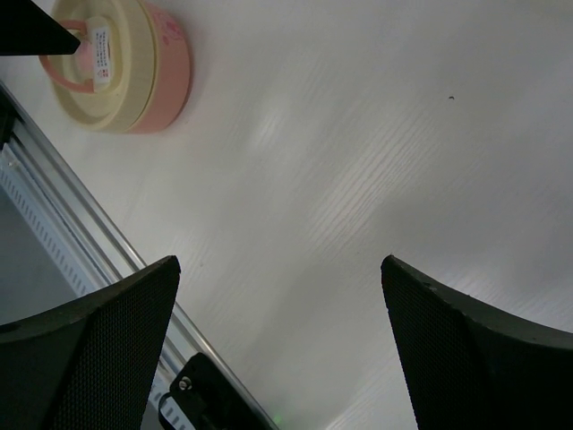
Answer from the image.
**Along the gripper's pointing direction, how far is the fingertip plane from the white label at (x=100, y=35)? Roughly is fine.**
approx. 0.20 meters

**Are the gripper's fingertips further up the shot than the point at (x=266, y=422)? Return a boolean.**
true

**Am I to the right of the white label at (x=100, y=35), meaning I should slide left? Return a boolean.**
true

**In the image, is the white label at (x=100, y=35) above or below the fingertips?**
above

